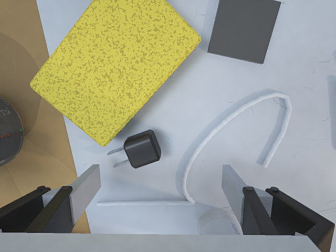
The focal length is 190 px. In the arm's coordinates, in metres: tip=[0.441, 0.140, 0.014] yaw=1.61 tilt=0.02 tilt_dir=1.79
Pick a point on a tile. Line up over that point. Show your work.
Tile: pixel (243, 29)
Spot straight below the gripper: (161, 164)
Gap right in the image ~ 0.069 m
Gap up in the image ~ 0.119 m
Image right, in the arm's axes = (cos(yaw), sin(yaw)) = (cos(1.61), sin(1.61)) = (-0.039, 0.999)
Image up, in the arm's axes = (-sin(yaw), cos(yaw)) = (-0.999, -0.039)
Move = gap right * image right + gap up * image up = 0.069 * (-0.039, 0.999) + 0.119 * (-0.999, -0.039) = (-0.122, 0.064) m
New position = tip + move = (0.441, 0.140) + (-0.122, 0.064) = (0.319, 0.204) m
Distance to move = sqrt((-0.122)**2 + 0.064**2) = 0.138 m
Lined up before moving (within 0.02 m)? 0.138 >= 0.02, so no
